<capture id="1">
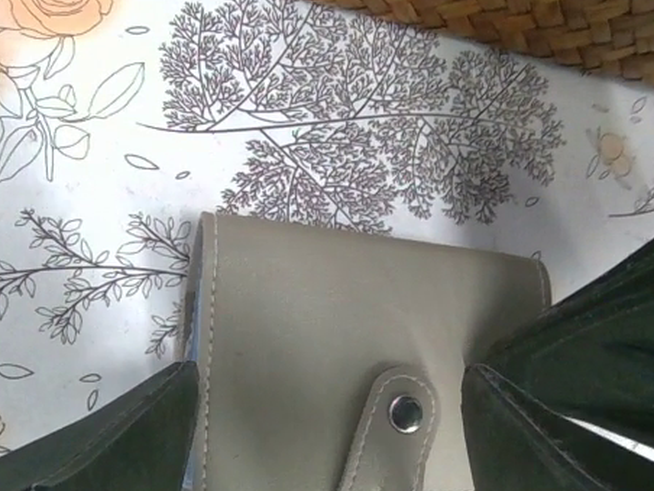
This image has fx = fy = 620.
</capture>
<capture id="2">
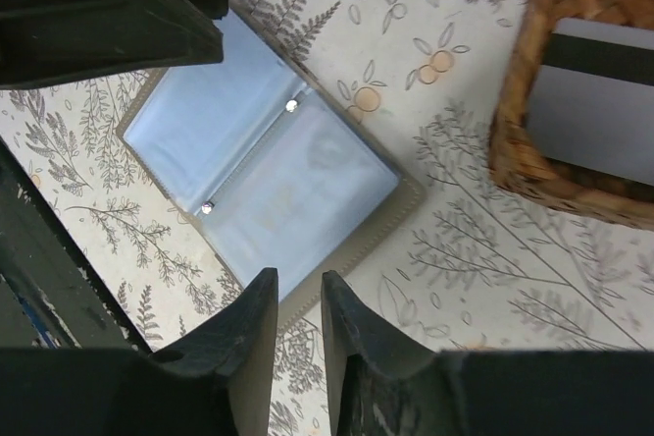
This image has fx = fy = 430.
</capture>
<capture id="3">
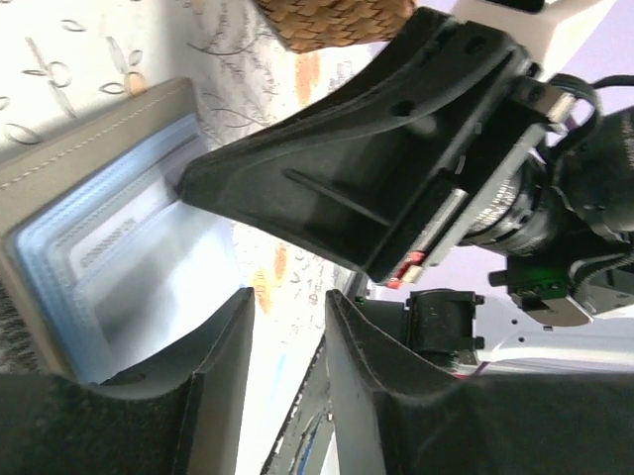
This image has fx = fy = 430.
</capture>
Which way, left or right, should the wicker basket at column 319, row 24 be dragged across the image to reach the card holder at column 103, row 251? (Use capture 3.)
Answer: Left
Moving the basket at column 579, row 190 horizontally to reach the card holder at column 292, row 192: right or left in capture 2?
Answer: Left
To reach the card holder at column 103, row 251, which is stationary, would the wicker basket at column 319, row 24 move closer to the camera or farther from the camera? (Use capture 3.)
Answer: Closer
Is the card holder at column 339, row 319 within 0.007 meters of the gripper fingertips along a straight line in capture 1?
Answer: Nope
